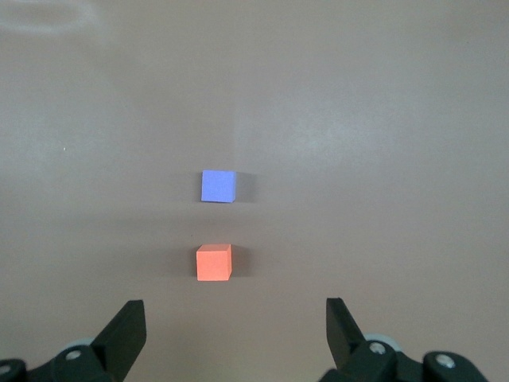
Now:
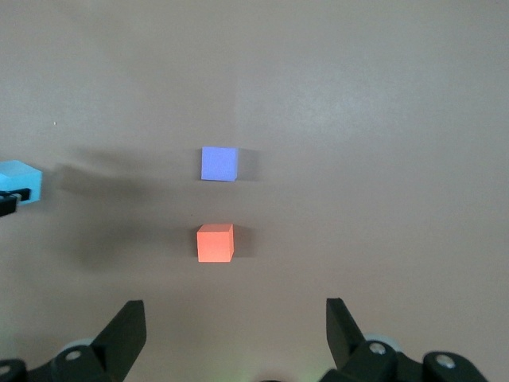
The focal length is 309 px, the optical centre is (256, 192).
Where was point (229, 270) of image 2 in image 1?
[227, 288]
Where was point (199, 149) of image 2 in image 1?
[199, 172]
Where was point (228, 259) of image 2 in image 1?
[226, 278]
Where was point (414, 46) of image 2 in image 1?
[397, 79]
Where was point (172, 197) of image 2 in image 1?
[173, 218]
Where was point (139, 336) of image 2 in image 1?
on the gripper
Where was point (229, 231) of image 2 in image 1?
[227, 250]
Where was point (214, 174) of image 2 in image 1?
[213, 196]
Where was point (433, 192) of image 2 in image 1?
[420, 213]
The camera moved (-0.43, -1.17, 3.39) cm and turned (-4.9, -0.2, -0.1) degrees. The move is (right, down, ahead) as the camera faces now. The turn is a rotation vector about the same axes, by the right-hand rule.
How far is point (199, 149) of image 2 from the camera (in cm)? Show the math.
Same point in image 1: (199, 172)
Lens distortion: small
Without the rotation = (199, 172) rotated by (4.9, 0.2, 0.1) degrees = (200, 145)
Parallax in y = 145 - 149 = -4 px, too small to triangulate
Estimated depth ~ 62.3 cm
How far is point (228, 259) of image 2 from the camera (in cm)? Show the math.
Same point in image 1: (226, 278)
Lens distortion: small
Without the rotation = (226, 278) rotated by (4.9, 0.2, 0.1) degrees = (228, 250)
Parallax in y = 250 - 259 = -9 px, too small to triangulate
Estimated depth ~ 59.9 cm
